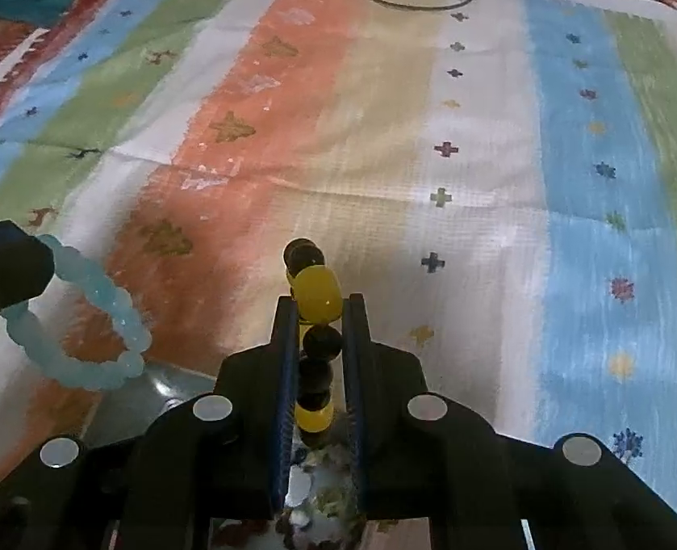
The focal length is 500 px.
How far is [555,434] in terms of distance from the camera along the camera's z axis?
10.38 inches

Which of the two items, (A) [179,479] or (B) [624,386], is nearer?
(A) [179,479]

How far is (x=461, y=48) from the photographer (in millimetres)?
482

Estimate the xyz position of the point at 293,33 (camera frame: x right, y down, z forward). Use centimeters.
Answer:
(-5.1, -27.0, 51.1)

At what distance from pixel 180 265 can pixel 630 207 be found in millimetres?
352

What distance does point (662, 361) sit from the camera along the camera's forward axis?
28.0 cm

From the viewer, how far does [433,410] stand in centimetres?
8.3

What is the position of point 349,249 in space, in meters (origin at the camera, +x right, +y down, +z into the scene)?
(0.008, -0.018, 0.351)

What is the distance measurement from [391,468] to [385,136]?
36.9 cm

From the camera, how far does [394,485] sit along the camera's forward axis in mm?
74

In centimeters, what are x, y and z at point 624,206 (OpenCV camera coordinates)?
(23.0, -4.7, 35.1)

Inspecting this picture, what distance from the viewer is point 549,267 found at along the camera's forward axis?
0.327 metres

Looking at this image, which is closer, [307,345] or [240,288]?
[307,345]

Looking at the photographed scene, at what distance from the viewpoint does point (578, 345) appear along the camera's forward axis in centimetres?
29.5

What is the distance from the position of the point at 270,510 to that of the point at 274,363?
0.032 metres

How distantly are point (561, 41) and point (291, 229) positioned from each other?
396mm

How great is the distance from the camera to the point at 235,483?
0.071 metres

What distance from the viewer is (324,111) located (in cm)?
43.6

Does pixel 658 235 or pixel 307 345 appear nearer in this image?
pixel 307 345

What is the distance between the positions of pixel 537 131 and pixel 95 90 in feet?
1.529

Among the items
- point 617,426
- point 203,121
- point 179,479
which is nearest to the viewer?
point 179,479

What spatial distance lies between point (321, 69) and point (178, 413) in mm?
455

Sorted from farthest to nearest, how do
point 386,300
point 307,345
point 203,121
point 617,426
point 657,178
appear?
point 203,121 > point 657,178 > point 386,300 > point 617,426 > point 307,345
